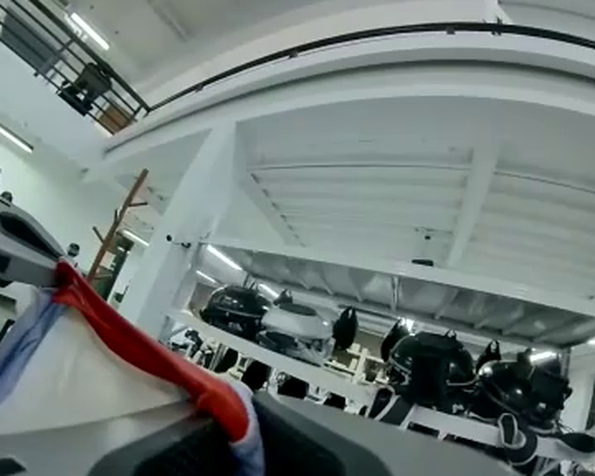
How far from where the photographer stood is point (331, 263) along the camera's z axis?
945mm

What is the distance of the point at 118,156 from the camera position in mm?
2456

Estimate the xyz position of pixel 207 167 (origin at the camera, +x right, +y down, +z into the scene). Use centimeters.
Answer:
(-51.8, -42.5, 141.1)

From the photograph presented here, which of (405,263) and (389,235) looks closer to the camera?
(405,263)

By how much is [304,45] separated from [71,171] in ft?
13.44

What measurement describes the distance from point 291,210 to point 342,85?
1.71 m

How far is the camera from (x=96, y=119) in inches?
111.45

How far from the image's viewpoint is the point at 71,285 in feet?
0.53

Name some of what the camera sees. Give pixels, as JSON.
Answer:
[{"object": "cloth", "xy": [139, 339]}]

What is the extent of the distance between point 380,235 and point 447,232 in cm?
68.5

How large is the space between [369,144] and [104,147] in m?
3.37

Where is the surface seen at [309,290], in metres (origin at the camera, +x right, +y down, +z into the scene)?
(0.082, 0.324, 1.564)

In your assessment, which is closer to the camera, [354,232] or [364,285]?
[364,285]

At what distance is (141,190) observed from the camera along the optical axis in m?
3.41

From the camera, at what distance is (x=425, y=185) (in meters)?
1.93

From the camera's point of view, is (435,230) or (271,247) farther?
(435,230)

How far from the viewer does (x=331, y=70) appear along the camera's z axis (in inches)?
54.13

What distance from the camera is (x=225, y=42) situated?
3567mm
